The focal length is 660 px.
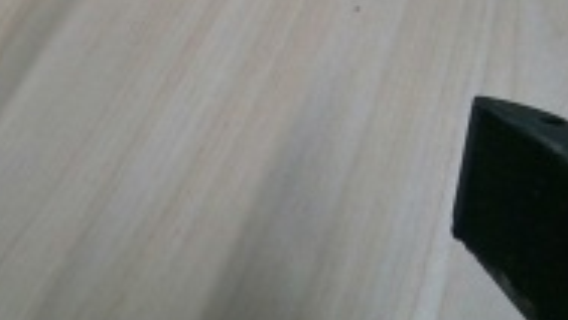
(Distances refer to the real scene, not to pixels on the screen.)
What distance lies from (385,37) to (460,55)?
19 mm

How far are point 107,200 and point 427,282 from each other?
0.227 ft

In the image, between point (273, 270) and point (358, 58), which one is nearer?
point (273, 270)

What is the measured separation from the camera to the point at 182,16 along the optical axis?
156mm

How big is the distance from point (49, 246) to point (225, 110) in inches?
1.94

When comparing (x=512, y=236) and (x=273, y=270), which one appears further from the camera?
(x=273, y=270)

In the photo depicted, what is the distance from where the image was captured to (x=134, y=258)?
0.133m

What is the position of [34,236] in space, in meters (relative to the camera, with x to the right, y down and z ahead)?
(-0.051, 0.016, 0.129)

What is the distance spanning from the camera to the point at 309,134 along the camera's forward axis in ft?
0.503

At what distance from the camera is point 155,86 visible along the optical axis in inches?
5.82

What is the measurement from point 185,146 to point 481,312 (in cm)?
7.0

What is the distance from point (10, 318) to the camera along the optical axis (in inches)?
4.84

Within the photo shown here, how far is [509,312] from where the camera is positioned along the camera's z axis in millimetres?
150

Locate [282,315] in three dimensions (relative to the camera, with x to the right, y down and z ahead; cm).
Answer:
(-0.1, 3.1, 13.7)

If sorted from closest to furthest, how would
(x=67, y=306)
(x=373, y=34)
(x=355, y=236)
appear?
(x=67, y=306), (x=355, y=236), (x=373, y=34)

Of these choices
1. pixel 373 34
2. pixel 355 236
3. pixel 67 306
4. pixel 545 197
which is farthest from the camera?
pixel 373 34

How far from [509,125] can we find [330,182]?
0.074 m

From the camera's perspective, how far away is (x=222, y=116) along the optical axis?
0.149 m

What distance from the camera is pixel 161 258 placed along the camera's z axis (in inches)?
5.31

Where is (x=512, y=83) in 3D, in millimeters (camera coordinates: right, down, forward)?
(55, -20, 172)

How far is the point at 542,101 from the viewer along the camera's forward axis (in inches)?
6.78

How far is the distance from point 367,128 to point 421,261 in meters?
0.031

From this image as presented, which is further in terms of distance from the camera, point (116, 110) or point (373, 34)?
point (373, 34)
